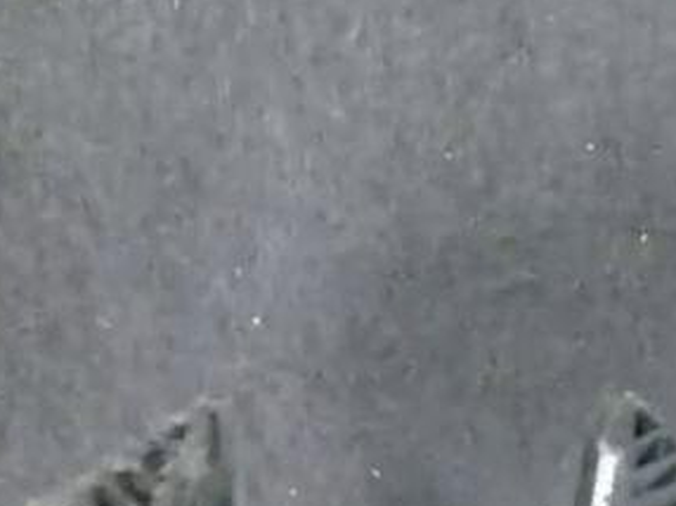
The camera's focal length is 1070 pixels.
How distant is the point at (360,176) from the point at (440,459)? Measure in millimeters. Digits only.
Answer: 41
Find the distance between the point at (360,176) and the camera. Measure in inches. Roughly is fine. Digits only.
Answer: 6
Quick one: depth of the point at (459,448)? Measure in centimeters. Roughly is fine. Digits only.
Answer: 15
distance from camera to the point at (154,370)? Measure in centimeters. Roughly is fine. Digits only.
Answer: 15
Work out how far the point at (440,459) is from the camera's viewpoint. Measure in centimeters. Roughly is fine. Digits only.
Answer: 15
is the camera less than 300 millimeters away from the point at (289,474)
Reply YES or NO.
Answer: YES
